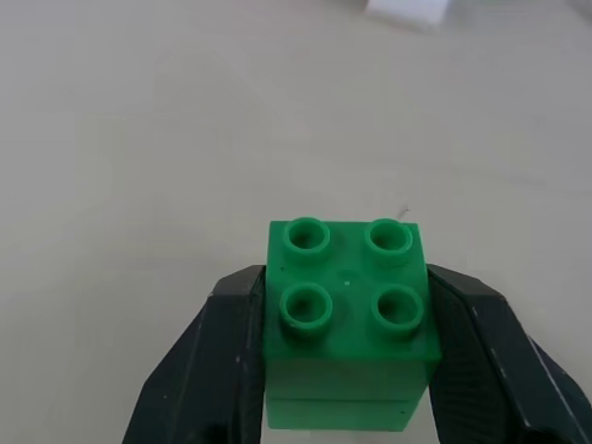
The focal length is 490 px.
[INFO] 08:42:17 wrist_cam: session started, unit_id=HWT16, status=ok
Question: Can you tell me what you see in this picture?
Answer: I see a green toy building brick with four studs on top between my two black gripper fingers, above a plain pale surface, with a blurry white object partly in view at the top edge.

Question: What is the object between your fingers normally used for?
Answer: It is normally snapped together with other bricks to build toy models.

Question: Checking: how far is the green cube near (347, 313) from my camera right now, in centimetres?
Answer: About 8.5 centimeters

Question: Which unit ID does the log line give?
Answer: HWT16

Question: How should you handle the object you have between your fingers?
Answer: Keep a firm, even grip on its opposite flat sides so it doesn't twist or slip.

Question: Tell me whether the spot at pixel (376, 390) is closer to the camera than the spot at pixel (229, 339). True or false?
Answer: False

